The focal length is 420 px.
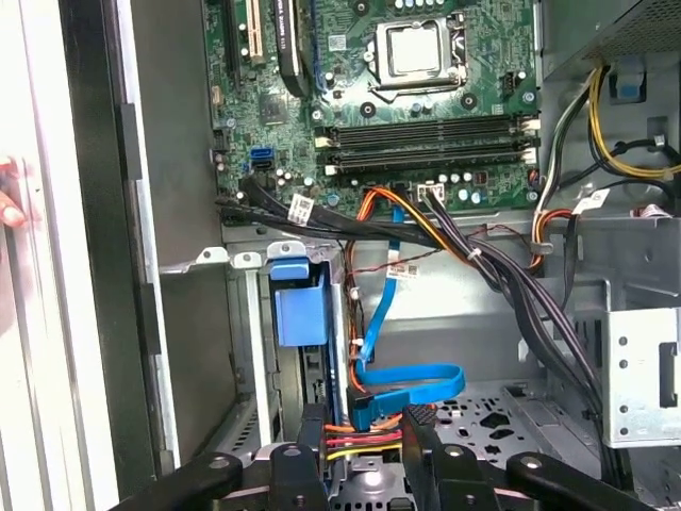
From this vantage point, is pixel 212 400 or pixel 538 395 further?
pixel 538 395

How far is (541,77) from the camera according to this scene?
31.7 cm

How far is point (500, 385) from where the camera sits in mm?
345

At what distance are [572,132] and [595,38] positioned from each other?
0.258 feet

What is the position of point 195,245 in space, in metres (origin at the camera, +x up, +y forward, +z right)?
(0.011, 0.278, -0.095)

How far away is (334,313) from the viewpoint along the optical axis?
0.659 ft

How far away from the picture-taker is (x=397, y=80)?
0.311 metres

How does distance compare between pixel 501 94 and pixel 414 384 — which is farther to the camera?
pixel 501 94

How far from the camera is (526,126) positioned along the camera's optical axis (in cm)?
29.7

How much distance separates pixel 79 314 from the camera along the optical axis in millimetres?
366

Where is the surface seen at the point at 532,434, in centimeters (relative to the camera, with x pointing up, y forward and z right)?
(-11.3, 27.3, 12.7)

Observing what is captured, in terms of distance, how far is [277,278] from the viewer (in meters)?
0.186

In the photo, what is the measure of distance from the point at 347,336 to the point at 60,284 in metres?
0.273

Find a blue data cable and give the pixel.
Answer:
[409,378]

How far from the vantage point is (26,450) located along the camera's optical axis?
14.97 inches

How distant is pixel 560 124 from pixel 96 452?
0.474 metres

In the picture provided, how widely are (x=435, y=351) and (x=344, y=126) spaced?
196 millimetres

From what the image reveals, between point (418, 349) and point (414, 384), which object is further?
point (418, 349)
